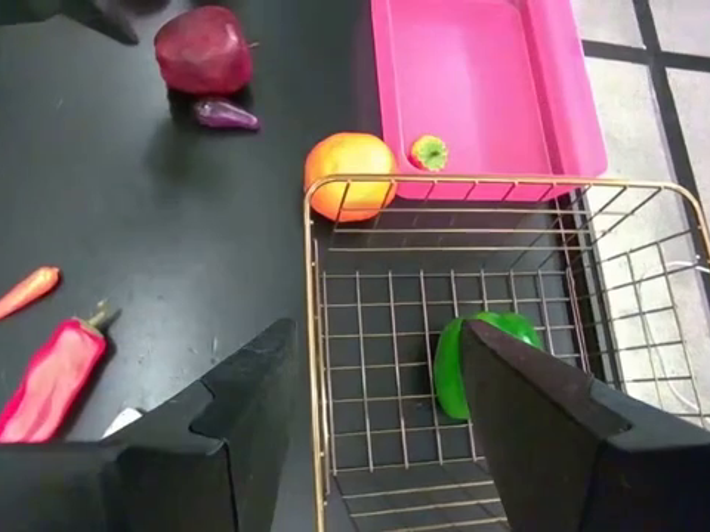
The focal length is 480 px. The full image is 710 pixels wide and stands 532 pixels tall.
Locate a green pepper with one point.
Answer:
(450, 376)

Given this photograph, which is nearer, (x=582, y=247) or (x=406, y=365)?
(x=406, y=365)

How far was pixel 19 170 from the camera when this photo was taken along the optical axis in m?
0.376

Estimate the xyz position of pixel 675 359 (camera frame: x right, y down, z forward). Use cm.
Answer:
(87.9, 25.8, 133.3)

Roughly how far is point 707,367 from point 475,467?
4.545 feet

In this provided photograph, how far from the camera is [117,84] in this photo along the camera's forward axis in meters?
0.413

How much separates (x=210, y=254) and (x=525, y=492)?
0.345 m

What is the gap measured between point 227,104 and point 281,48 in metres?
0.096

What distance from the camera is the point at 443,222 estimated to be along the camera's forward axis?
0.441m

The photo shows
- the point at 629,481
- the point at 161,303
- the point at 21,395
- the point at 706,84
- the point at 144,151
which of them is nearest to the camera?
the point at 629,481

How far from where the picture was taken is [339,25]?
478 mm

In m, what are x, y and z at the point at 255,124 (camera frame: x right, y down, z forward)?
(-0.087, -0.123, 0.418)

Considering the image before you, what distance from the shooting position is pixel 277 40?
459mm

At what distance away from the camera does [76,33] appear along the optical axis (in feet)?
1.374

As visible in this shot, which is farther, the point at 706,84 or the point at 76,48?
the point at 706,84

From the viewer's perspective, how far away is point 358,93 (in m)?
0.460

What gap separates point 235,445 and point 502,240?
16.48 inches

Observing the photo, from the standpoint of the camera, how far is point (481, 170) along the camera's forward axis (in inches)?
18.22
